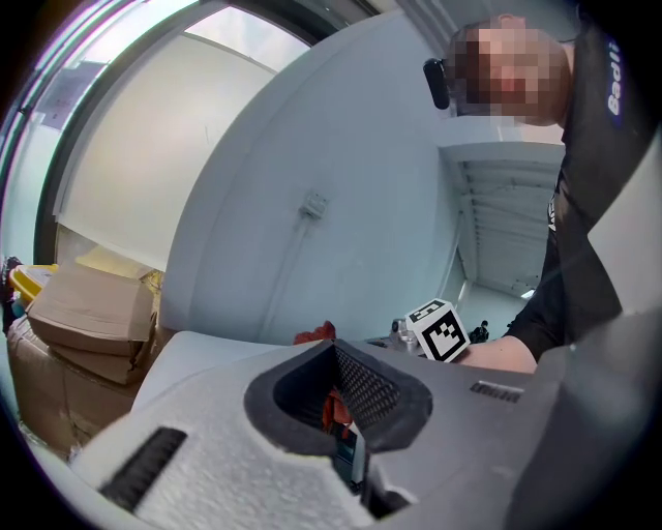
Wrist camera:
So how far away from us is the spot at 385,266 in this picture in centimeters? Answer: 86.8 centimetres.
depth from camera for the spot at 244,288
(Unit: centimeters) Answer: 46.9 centimetres.
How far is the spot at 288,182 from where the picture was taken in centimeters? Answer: 47.5 centimetres.
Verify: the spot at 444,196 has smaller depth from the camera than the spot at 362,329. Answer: No.
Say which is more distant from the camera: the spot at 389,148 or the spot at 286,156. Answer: The spot at 389,148.
